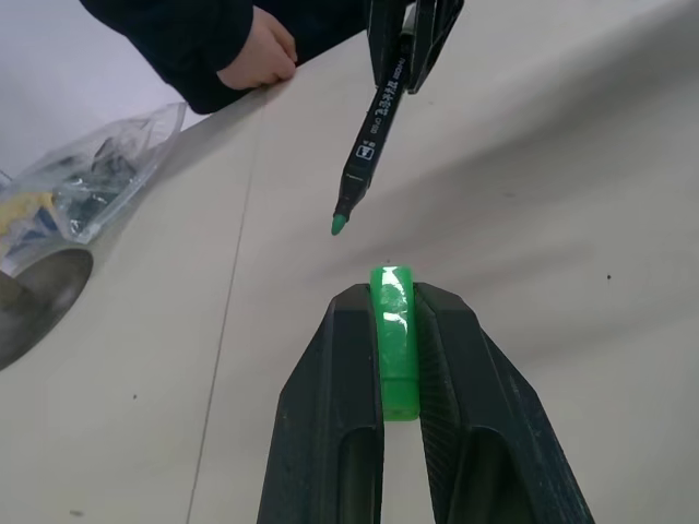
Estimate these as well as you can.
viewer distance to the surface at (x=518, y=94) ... 12 inches
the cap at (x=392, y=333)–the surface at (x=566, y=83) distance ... 11 inches
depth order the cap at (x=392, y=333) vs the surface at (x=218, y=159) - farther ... the surface at (x=218, y=159)
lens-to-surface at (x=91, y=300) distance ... 17 inches
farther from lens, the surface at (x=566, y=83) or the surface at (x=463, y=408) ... the surface at (x=566, y=83)
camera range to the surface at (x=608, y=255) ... 8 inches
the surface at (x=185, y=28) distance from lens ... 19 inches
